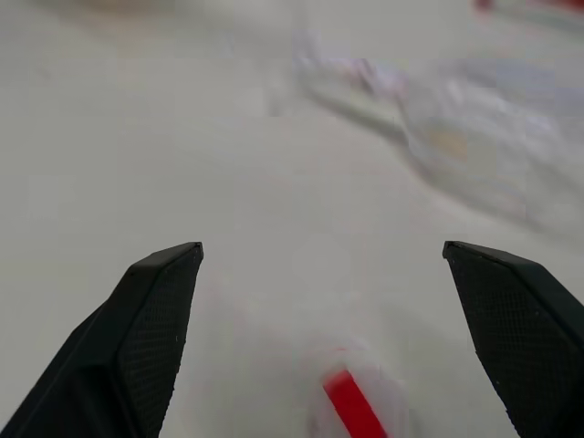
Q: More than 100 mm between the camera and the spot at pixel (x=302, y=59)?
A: Yes
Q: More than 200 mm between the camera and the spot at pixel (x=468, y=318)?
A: No
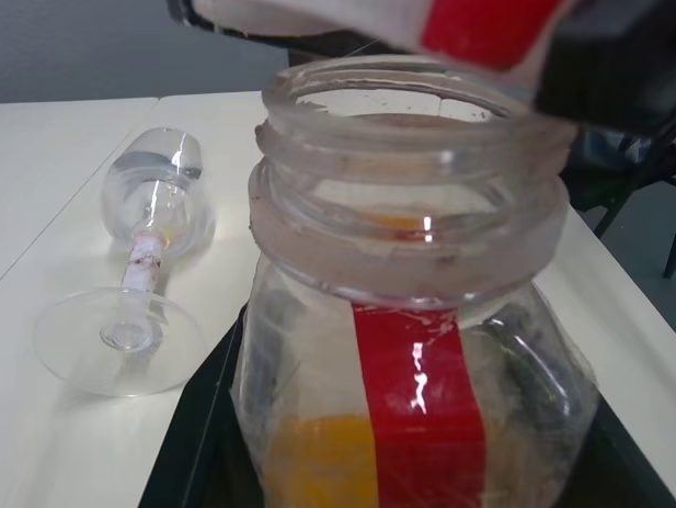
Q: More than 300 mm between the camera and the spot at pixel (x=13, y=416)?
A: No
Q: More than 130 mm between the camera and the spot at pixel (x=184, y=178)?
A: Yes
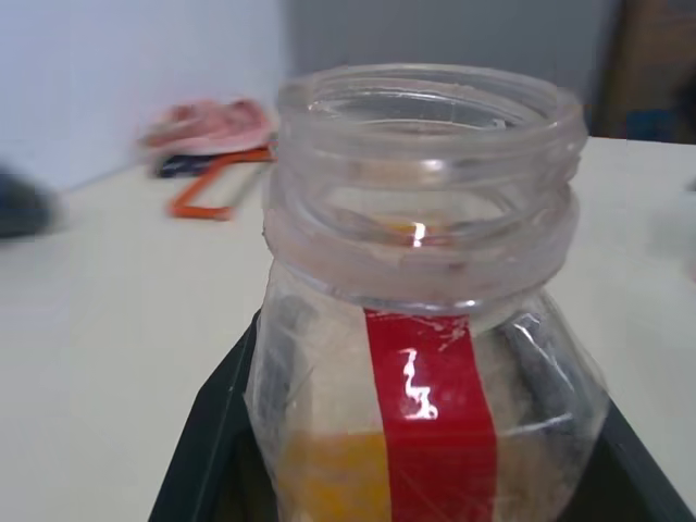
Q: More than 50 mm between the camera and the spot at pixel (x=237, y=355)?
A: Yes
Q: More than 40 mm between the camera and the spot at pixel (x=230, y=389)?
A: Yes
